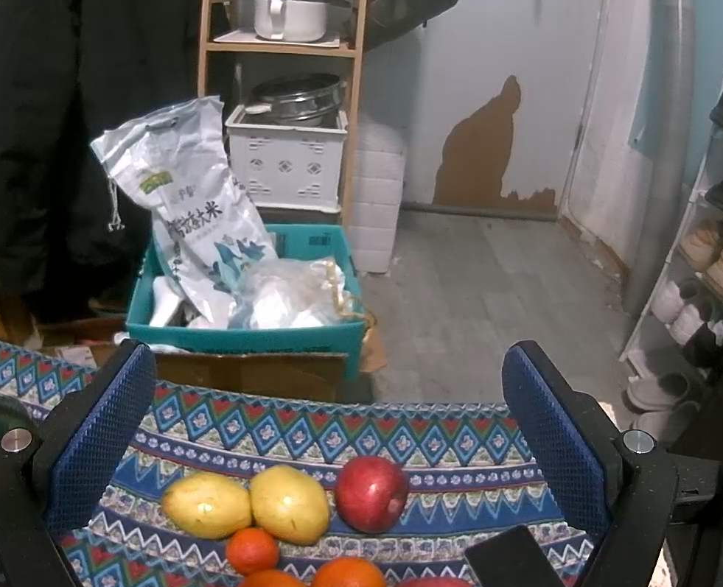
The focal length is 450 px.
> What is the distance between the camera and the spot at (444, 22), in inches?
53.3 inches or so.
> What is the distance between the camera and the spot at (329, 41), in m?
I'd say 0.811 metres.
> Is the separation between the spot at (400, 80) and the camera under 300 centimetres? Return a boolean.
True
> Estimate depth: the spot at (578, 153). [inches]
Roughly 65.5 inches from the viewpoint.
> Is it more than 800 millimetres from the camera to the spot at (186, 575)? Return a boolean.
False
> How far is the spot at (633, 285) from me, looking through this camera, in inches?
That's 51.8 inches.
